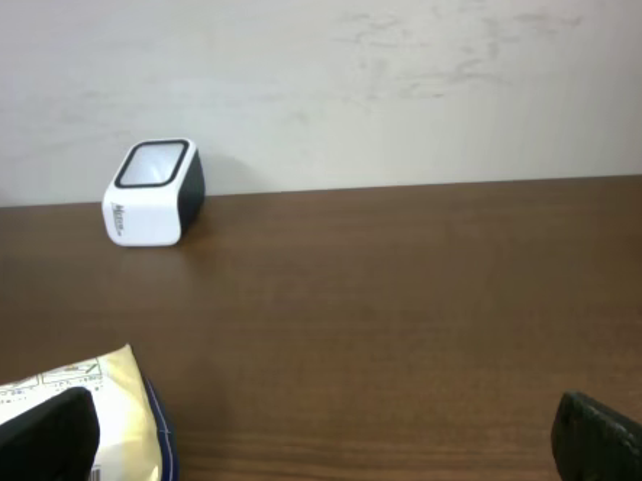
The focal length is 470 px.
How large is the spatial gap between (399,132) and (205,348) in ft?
1.208

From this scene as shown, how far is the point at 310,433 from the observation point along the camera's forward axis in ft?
0.974

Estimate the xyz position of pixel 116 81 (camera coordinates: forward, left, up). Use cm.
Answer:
(59.5, 25.9, 20.1)

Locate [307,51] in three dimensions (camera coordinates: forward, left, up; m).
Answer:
(0.558, 0.015, 0.225)

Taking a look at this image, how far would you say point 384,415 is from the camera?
30.4 centimetres

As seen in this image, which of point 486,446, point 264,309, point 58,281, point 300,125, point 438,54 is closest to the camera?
point 486,446

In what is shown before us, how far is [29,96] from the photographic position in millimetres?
613

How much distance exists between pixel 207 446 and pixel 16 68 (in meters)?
0.561

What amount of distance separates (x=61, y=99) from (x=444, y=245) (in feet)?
1.701

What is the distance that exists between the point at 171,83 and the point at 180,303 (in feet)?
0.997

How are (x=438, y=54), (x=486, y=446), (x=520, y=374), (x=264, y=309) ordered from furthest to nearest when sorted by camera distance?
(x=438, y=54)
(x=264, y=309)
(x=520, y=374)
(x=486, y=446)

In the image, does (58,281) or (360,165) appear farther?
(360,165)

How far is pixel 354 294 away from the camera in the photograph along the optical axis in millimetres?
423

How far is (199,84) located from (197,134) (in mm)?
64

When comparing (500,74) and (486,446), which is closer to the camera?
(486,446)

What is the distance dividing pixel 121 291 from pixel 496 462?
365mm

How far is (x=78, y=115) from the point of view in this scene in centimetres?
62.1

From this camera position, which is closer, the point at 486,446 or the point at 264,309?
the point at 486,446

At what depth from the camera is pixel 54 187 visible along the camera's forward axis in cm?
67.6

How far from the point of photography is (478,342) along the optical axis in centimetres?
35.4

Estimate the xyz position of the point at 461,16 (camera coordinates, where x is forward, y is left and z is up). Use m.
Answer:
(0.527, -0.159, 0.252)

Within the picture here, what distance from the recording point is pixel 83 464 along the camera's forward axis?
0.297 ft

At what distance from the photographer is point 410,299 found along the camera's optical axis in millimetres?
409
